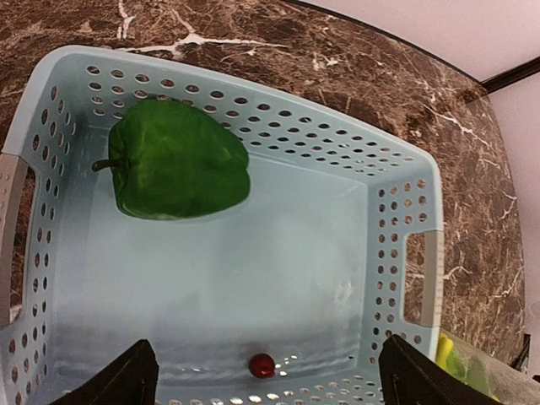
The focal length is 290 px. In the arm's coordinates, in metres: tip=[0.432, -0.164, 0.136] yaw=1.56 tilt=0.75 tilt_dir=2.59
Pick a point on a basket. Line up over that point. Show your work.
Basket: pixel (253, 278)
Going straight down, the gripper lands at: (197, 309)
Error right in the picture ~ 0.044 m
Error up in the picture ~ 0.021 m
Picture right, in the arm's axes = (cos(yaw), sin(yaw)) = (cos(1.56), sin(1.56)) = (0.011, 1.000)
Picture up, in the arm's axes = (-sin(yaw), cos(yaw)) = (-1.000, 0.011)
Move = error right * picture right + error up * picture up = 0.044 * (0.011, 1.000) + 0.021 * (-1.000, 0.011) = (-0.021, 0.044) m
Goal = tip + move = (0.432, -0.164) + (-0.021, 0.044) = (0.411, -0.120) m
Distance to move = sqrt((-0.021)**2 + 0.044**2) = 0.049 m
Lined up before moving (within 0.02 m)? 0.049 >= 0.02, so no
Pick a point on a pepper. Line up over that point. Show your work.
Pepper: pixel (177, 160)
Going straight down, the gripper lands at: (197, 309)
Error right in the picture ~ -0.026 m
Error up in the picture ~ 0.086 m
Picture right, in the arm's axes = (cos(yaw), sin(yaw)) = (cos(1.56), sin(1.56)) = (0.011, 1.000)
Picture up, in the arm's axes = (-sin(yaw), cos(yaw)) = (-1.000, 0.011)
Move = error right * picture right + error up * picture up = -0.026 * (0.011, 1.000) + 0.086 * (-1.000, 0.011) = (-0.086, -0.025) m
Goal = tip + move = (0.432, -0.164) + (-0.086, -0.025) = (0.346, -0.189) m
Distance to move = sqrt((-0.086)**2 + (-0.025)**2) = 0.090 m
Lined up before moving (within 0.02 m)? 0.090 >= 0.02, so no
